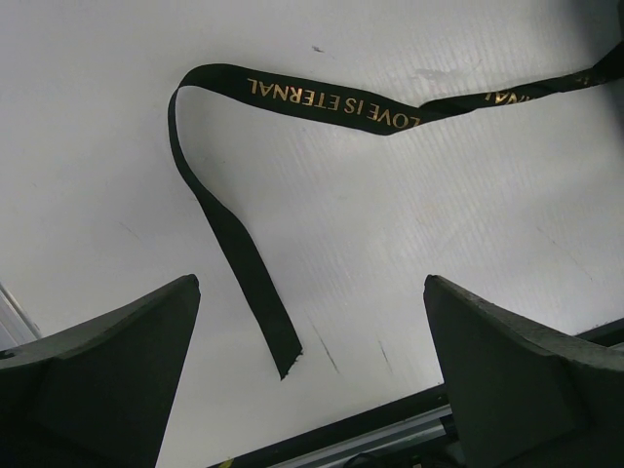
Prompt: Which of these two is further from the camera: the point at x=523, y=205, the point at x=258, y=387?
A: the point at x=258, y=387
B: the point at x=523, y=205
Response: A

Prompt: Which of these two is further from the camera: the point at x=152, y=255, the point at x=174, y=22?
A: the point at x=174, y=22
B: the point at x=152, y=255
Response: B

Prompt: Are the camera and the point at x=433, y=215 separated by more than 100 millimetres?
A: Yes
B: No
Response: A

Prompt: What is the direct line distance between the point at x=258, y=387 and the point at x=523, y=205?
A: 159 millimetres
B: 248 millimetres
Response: B

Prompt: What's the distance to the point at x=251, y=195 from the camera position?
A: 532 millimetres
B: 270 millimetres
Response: B

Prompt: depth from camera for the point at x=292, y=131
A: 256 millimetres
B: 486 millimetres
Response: A

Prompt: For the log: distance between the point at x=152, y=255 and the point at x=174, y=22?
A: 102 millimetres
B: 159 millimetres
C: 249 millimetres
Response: B

